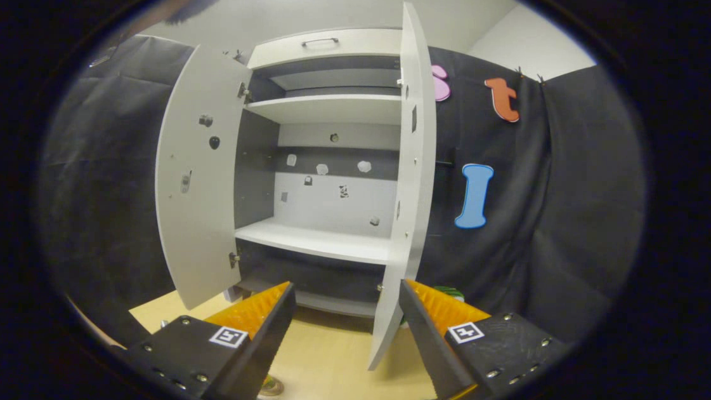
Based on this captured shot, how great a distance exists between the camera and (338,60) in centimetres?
46.3

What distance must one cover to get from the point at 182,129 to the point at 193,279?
415mm

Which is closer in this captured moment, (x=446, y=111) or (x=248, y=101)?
(x=248, y=101)

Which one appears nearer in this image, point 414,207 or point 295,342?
point 414,207

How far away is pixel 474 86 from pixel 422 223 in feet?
2.91

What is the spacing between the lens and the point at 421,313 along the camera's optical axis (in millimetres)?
96

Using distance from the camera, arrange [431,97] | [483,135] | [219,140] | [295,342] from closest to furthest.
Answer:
[431,97], [219,140], [295,342], [483,135]

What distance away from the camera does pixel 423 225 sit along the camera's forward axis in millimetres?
207

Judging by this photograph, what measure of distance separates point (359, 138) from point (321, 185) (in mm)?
243

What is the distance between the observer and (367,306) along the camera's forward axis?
610 mm

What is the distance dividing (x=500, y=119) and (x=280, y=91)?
0.95 m

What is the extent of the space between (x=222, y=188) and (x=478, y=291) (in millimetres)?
1208

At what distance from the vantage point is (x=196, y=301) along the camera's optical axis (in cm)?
35.4

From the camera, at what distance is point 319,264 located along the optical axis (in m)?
0.83

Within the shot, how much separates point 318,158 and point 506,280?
1156mm

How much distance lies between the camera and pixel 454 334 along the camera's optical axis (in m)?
0.07

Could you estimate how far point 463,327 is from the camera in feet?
0.23

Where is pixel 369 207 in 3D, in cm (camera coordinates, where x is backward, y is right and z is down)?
(-73.4, 5.1, 3.0)

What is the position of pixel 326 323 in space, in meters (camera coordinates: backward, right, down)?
(-0.636, -0.103, 0.535)

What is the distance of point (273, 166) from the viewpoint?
733 mm

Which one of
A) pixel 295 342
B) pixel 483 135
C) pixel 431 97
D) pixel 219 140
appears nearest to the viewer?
pixel 431 97

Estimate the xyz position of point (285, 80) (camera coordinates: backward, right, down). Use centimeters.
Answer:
(-59.4, -25.2, -50.3)

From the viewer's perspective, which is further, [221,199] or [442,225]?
[442,225]
